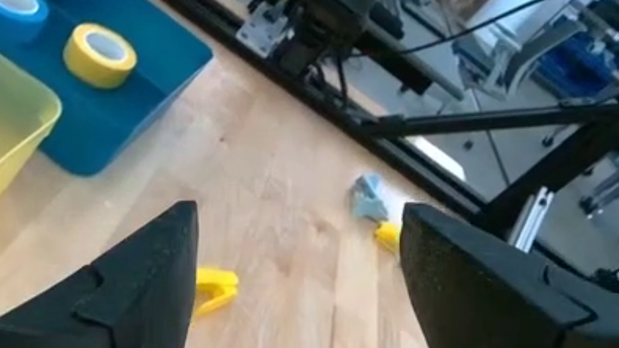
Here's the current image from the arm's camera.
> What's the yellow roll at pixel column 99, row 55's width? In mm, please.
I'd say 60 millimetres.
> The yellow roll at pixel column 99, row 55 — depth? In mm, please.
451 millimetres from the camera.
